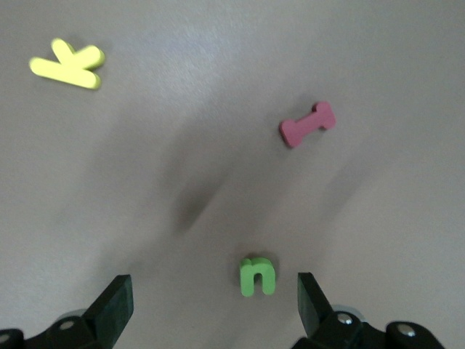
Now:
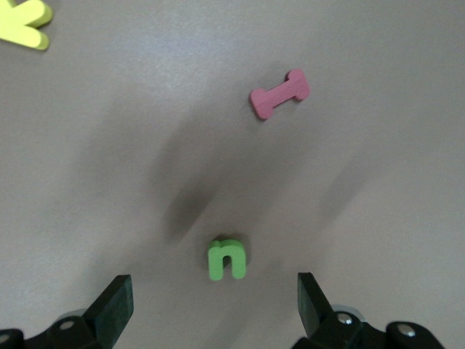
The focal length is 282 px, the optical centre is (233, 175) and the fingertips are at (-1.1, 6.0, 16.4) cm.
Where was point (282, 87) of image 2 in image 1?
[310, 118]
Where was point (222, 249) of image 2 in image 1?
[253, 267]
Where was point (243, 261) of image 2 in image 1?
[272, 278]
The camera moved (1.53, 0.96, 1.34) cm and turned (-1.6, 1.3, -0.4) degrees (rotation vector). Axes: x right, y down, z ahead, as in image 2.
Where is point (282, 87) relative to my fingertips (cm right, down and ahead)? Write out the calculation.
In image 1: (310, 118)
Lens distortion: small
With the camera's turn undone = (310, 118) rotated by (1.6, -1.3, 0.4) degrees = (304, 111)
Shift in y = 111 - 87 = 24 px
Pixels from centre = 111 - 175 = -64 px
Depth = (focal length * move down - pixels from centre * move ahead) / shift = (282 * 0.96 - (-64) * 1.34) / 24 = (270.72 - (-85.76)) / 24 = 356.48 / 24 = 14.9 cm
Right of the camera = (x - centre x) * depth / focal length = (282 - 233) * 14.9 / 282 = 2.6 cm
Down from the camera = (y - centre y) * depth / focal length = (87 - 175) * 14.9 / 282 = -4.6 cm
Offset = (right, down, depth) - fingertips = (2.6, -4.6, 14.9) - (-1.1, 6.0, 16.4) = (3.7, -10.6, -1.5) cm
Between the fingers? no
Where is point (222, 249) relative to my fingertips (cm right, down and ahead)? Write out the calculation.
In image 1: (253, 267)
Lens distortion: small
With the camera's turn undone = (253, 267) rotated by (1.6, -1.3, 0.4) degrees = (246, 258)
Shift in x = 246 - 222 = 24 px
Pixels from centre = 246 - 233 = 13 px
Depth = (focal length * move right - pixels from centre * move ahead) / shift = (282 * 1.53 - 13 * 1.34) / 24 = (431.46 - 17.42) / 24 = 414.04 / 24 = 17.3 cm
Right of the camera = (x - centre x) * depth / focal length = (222 - 233) * 17.3 / 282 = -0.7 cm
Down from the camera = (y - centre y) * depth / focal length = (249 - 175) * 17.3 / 282 = 4.5 cm
Offset = (right, down, depth) - fingertips = (-0.7, 4.5, 17.3) - (-1.1, 6.0, 16.4) = (0.4, -1.5, 0.9) cm
Between the fingers? maybe
